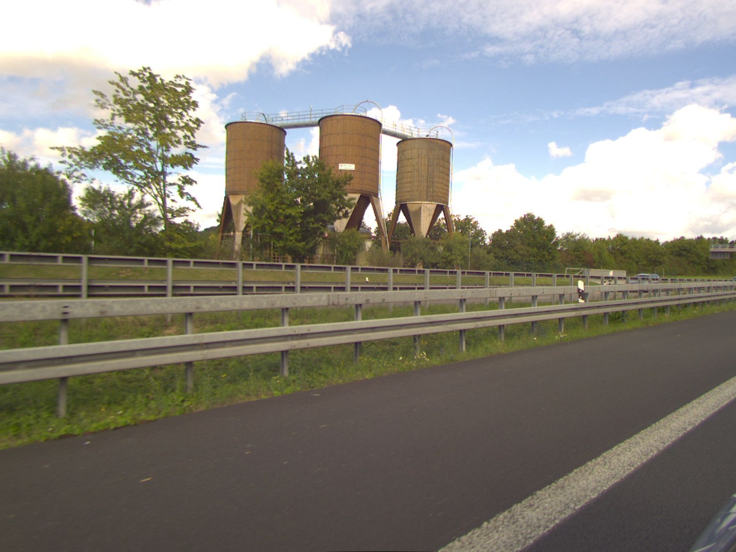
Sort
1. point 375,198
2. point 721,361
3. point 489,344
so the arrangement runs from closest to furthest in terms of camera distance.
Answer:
point 721,361 → point 489,344 → point 375,198

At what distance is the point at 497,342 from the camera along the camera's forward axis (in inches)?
374

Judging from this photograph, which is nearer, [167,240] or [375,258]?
[167,240]

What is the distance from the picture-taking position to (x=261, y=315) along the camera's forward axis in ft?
30.7

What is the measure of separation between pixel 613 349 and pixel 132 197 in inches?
863

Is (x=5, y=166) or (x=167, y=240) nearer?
(x=5, y=166)

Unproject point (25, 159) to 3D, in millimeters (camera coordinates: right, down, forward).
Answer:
(-14839, -4868, 20207)

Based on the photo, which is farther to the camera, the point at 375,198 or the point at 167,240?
the point at 375,198

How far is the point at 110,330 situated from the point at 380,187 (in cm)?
3966

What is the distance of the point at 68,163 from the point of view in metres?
23.5

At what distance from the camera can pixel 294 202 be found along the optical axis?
27622 millimetres

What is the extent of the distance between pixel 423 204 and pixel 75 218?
114 feet

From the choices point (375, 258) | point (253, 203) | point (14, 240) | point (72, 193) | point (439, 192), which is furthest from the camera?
point (439, 192)

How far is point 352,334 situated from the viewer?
269 inches

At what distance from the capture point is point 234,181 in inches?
1858

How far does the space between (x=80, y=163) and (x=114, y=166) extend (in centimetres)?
369

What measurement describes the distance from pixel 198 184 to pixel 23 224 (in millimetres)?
8798

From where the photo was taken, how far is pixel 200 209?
2559 centimetres

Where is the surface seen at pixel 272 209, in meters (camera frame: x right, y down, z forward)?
(-5.63, -3.74, 26.97)

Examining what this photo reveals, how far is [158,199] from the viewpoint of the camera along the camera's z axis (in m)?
24.4

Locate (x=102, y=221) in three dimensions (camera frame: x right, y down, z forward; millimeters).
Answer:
(-12586, -2473, 22070)

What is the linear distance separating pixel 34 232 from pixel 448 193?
130ft

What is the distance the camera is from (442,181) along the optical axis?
50313 millimetres
